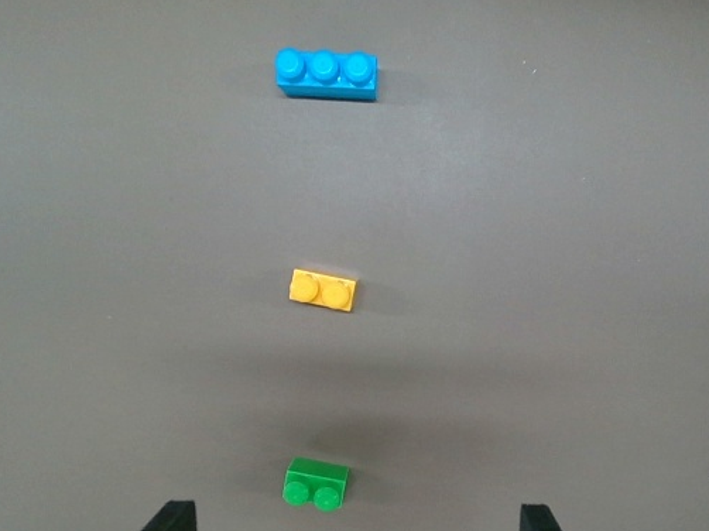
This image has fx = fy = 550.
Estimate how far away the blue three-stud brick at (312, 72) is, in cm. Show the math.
True size: about 9.7 cm
Edge pixels: (275, 71), (378, 76)
Size in pixels = sqrt((378 - 275)^2 + (76 - 71)^2) = 103 px
Depth = focal length * true size / size in pixels = 550 * 9.7 / 103 = 51.8 cm
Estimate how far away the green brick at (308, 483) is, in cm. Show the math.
True size: about 6.0 cm
Edge pixels: (286, 479), (343, 490)
Size in pixels = sqrt((343 - 286)^2 + (490 - 479)^2) = 58 px
Depth = focal length * true size / size in pixels = 550 * 6.0 / 58 = 56.9 cm
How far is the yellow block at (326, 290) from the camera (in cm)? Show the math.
True size: about 6.3 cm
Edge pixels: (290, 284), (354, 296)
Size in pixels = sqrt((354 - 290)^2 + (296 - 284)^2) = 65 px
Depth = focal length * true size / size in pixels = 550 * 6.3 / 65 = 53.3 cm
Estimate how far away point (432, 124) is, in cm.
55.7
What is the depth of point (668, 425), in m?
0.596
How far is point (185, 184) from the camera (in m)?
0.567
